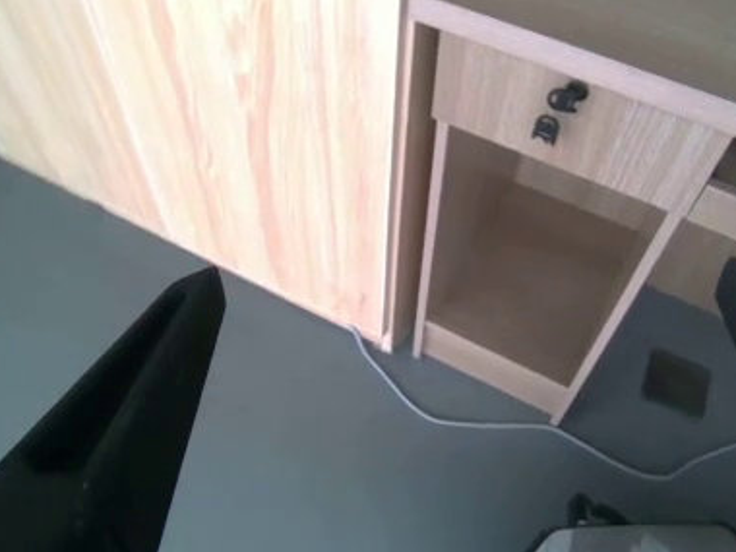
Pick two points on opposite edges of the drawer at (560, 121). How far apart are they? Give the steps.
Physical size ≈ 27.4 cm
Edges: (436, 75), (708, 176)
Size in pixels = sqrt((708 - 436)^2 + (176 - 75)^2) = 290 px
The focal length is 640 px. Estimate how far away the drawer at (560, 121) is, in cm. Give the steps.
Distance from the camera = focal length * physical size / size in pixels = 640 * 27.4 / 290 = 60.5 cm
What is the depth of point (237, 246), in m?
1.045
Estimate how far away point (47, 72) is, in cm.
94.3
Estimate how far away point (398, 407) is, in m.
1.071
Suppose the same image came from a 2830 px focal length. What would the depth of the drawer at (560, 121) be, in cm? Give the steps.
Distance from the camera = focal length * physical size / size in pixels = 2830 * 27.4 / 290 = 267.4 cm
